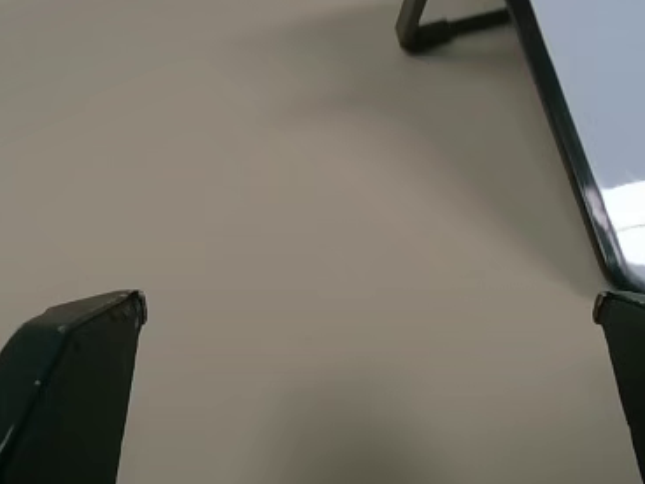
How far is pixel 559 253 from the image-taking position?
18.5 centimetres

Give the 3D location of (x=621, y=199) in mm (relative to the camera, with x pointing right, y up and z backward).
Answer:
(76, 11, -176)

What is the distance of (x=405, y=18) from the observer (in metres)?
0.249

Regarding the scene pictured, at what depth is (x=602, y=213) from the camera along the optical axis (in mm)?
176

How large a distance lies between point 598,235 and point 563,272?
1.3 centimetres

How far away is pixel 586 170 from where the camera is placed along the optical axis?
0.181 metres

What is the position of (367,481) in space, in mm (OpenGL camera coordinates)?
(9, -47, -134)

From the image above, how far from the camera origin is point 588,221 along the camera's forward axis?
0.583 feet

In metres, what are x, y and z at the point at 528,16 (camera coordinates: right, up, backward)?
(0.059, 0.064, -0.198)

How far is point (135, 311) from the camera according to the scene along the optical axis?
101 mm

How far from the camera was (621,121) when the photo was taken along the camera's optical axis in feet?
0.600

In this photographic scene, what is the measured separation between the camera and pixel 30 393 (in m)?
0.066

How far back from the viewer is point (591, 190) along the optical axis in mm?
179
